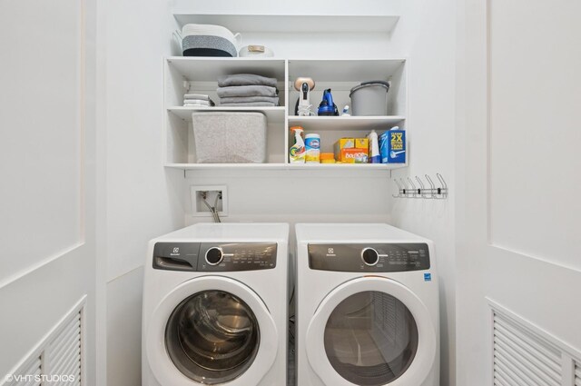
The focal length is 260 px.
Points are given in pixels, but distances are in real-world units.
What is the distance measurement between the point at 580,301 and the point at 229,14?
193cm

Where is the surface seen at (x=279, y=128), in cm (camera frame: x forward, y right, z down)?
(178, -8, -45)

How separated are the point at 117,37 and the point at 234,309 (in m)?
1.23

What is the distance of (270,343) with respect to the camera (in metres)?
0.99

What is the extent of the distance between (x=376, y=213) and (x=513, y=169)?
3.72 ft

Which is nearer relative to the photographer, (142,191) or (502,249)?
(502,249)

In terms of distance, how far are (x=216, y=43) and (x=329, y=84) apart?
748mm

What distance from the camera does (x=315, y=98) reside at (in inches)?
68.7

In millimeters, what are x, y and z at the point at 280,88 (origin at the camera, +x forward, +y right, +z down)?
(1695, -69, -691)

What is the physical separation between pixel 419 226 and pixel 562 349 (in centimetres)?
81

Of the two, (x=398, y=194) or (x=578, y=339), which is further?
(x=398, y=194)

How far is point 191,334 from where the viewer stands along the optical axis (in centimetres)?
112

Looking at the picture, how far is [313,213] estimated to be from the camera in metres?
1.78

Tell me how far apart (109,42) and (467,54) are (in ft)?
4.20

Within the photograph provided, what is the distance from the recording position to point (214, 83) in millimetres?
1744

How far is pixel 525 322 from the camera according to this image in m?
0.62

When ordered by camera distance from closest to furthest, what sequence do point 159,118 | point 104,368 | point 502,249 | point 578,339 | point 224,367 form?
1. point 578,339
2. point 502,249
3. point 104,368
4. point 224,367
5. point 159,118

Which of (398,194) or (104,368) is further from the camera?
(398,194)

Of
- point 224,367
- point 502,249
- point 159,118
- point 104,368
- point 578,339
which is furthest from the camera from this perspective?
point 159,118

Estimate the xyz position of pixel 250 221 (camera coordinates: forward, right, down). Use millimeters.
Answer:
(1767, -279, 194)

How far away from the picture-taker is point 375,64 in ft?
5.00

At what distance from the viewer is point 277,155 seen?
5.86 feet

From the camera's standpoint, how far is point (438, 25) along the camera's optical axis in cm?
113
